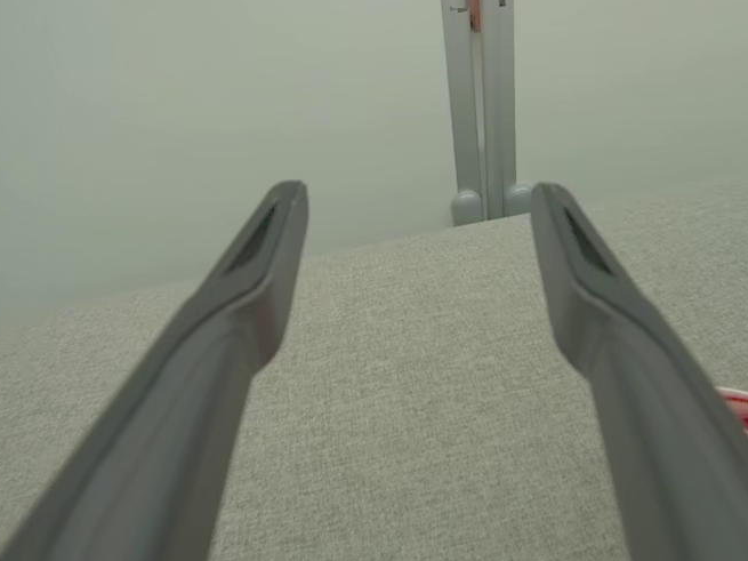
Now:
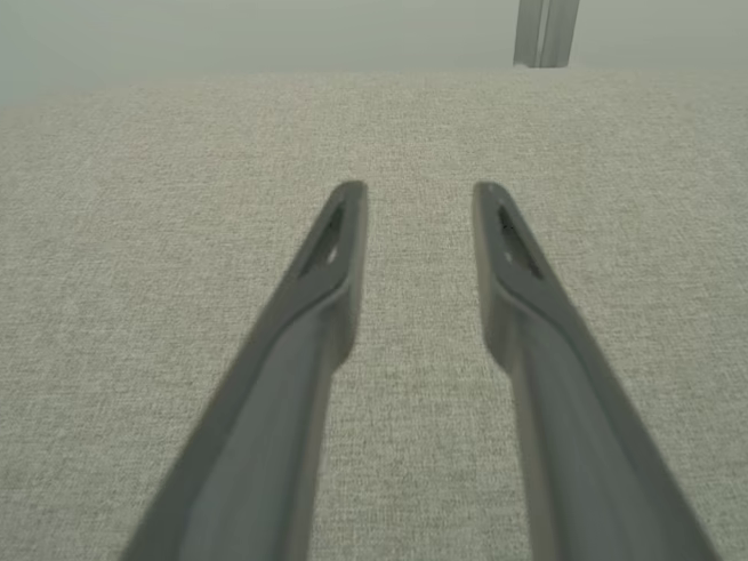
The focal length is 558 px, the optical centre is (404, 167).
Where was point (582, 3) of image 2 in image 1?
[518, 117]
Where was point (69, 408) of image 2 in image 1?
out of view
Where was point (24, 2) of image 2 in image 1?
out of view
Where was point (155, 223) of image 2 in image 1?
out of view
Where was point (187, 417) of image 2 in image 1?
out of view
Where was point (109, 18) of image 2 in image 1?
out of view
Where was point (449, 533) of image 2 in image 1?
out of view
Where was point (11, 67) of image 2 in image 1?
out of view
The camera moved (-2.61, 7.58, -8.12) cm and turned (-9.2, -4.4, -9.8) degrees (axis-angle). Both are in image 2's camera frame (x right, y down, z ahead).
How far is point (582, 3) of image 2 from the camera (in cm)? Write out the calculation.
Same point in image 1: (518, 117)
Lens distortion: small
With the camera's turn undone = (518, 117) rotated by (9.2, 4.4, 9.8) degrees = (582, 48)
Shift in y = 48 - 3 = 45 px
Pixels from centre = 48 - 167 = -119 px
Depth = (focal length * move down - pixels from centre * move ahead) / shift = (558 * 7.58 - (-119) * (-8.12)) / 45 = (4229.64 - 966.28) / 45 = 3263.36 / 45 = 72.5 cm
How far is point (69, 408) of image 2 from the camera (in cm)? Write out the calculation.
Same point in image 1: out of view, so can't triangulate
Depth by eye ~ 20.2 cm
